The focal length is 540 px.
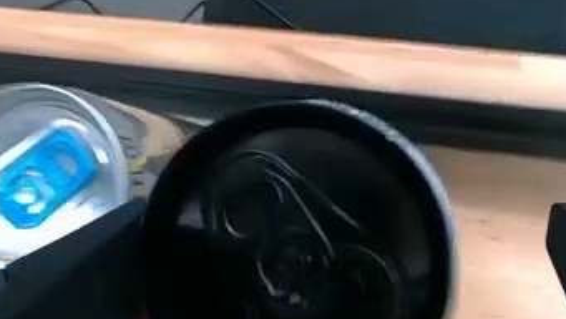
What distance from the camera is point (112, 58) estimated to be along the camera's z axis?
25.6 cm

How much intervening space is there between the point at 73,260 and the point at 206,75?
0.180 m

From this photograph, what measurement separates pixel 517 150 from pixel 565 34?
448mm

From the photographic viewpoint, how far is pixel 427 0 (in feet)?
2.050

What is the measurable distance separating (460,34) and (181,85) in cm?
45.7

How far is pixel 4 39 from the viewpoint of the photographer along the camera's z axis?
270 millimetres

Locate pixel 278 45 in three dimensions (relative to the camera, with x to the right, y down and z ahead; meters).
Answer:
(-0.002, -0.054, 0.252)

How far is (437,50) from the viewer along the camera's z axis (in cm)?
23.7

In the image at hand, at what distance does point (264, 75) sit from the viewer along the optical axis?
0.813 feet

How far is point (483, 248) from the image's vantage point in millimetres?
232

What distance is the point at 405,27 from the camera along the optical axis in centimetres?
62.7

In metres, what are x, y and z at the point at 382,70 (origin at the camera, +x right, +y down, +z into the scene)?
(0.045, -0.040, 0.239)

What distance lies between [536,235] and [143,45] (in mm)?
199

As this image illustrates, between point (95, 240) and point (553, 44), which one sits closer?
point (95, 240)

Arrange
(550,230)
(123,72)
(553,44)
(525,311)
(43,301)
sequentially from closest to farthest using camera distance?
(43,301), (550,230), (525,311), (123,72), (553,44)

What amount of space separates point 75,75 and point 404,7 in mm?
463

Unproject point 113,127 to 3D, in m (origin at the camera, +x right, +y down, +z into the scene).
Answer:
(-0.039, -0.008, 0.127)

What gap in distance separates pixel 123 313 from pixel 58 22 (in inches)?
8.69

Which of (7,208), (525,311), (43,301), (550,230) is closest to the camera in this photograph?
(43,301)

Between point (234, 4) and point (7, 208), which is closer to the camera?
point (7, 208)

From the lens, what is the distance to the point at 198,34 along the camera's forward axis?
0.856 ft

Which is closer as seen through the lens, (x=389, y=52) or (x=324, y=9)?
(x=389, y=52)

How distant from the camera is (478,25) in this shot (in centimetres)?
61.1
